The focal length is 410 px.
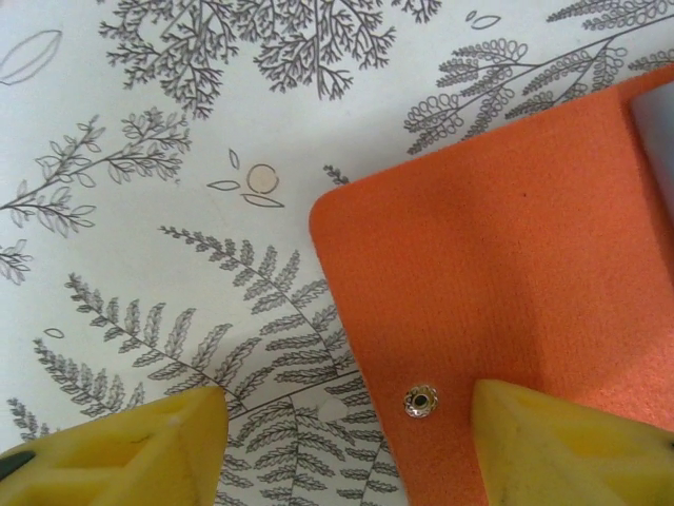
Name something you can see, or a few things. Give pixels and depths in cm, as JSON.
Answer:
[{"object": "fern-print tablecloth", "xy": [159, 211], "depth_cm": 10.1}, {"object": "small metal snap stud", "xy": [420, 399], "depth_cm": 9.1}]

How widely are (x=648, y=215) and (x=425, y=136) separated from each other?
0.160ft

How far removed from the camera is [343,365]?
0.323ft

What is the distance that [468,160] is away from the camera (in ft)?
0.277

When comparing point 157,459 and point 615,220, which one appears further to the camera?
point 615,220

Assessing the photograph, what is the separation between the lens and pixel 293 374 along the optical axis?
0.100m

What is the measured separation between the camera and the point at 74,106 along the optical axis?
0.102m

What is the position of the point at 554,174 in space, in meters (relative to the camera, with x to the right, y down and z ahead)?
(0.044, -0.016, 0.083)

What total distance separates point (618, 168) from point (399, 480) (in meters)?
0.085

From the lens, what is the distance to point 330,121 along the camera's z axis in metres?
0.096

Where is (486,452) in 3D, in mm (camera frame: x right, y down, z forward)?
(30, 41, 85)

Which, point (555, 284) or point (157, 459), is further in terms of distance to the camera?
point (555, 284)

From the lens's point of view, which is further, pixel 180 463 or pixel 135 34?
pixel 135 34

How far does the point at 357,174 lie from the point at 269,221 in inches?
0.94

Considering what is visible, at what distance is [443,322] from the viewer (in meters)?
0.088

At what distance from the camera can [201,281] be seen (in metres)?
0.101

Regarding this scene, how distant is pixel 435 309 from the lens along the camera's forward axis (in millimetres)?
88

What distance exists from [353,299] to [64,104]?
0.088 metres
